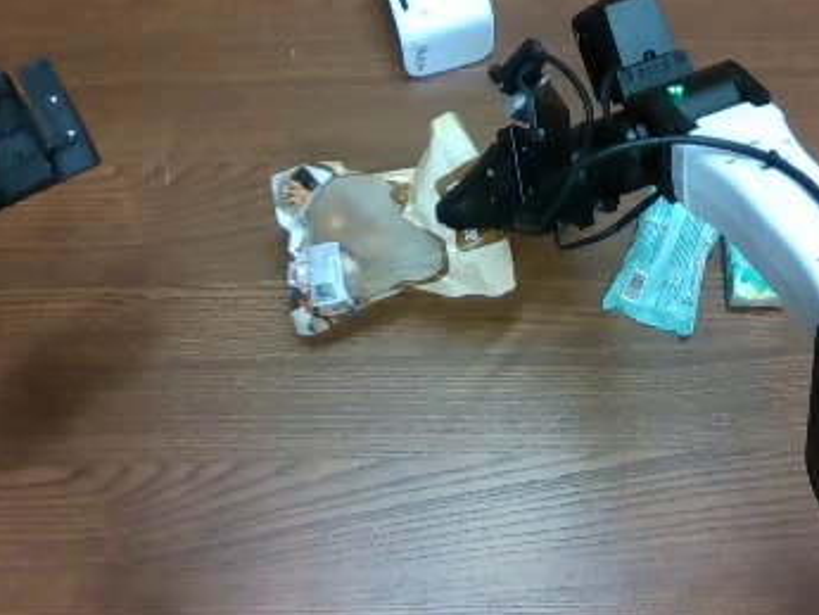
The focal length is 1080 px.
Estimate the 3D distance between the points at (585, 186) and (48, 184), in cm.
35.3
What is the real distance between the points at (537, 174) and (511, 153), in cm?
2.7
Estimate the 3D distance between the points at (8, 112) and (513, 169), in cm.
33.0
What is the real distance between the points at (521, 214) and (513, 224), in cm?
1.4
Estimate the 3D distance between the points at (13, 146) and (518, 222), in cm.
33.5
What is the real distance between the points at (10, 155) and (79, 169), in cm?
3.8
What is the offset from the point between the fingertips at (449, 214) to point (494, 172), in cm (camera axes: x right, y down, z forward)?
3.4, -2.9, -3.3
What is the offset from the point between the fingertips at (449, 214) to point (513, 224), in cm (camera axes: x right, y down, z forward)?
4.5, 1.4, -8.5
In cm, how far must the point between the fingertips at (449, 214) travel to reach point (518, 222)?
10.2
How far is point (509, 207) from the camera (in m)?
0.758
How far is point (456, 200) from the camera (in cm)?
83.9
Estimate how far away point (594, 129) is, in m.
0.750
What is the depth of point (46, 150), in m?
0.600
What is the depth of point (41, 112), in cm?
61.4
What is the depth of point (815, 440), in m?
0.539
